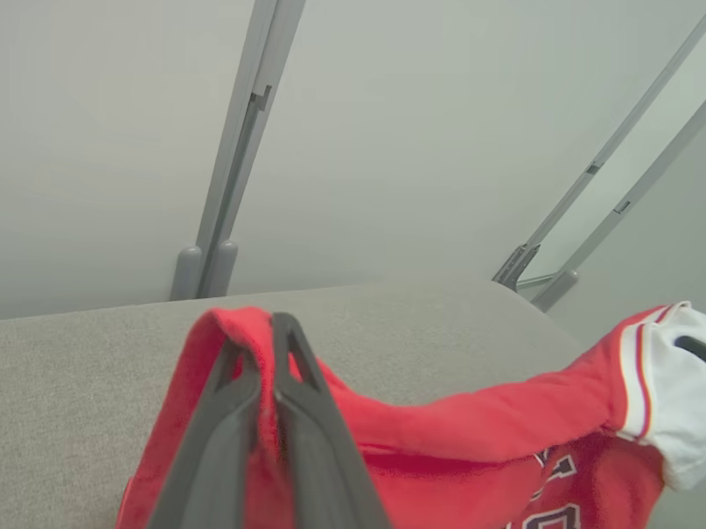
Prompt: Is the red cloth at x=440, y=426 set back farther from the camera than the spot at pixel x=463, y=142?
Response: No.

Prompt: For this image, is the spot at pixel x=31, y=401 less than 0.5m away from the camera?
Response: Yes.

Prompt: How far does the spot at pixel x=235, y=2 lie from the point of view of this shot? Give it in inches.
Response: Roughly 18in.

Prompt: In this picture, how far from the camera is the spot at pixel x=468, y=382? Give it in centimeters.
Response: Roughly 46cm.

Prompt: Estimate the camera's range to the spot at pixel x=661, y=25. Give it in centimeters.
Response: Roughly 97cm.

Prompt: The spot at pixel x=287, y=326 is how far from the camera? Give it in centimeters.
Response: Roughly 10cm.

